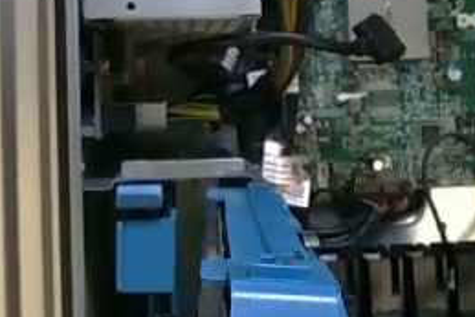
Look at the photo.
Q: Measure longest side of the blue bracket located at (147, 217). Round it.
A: around 0.04 meters
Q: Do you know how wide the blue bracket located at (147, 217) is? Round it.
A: around 0.02 meters
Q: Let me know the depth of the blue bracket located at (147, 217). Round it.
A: around 0.26 meters
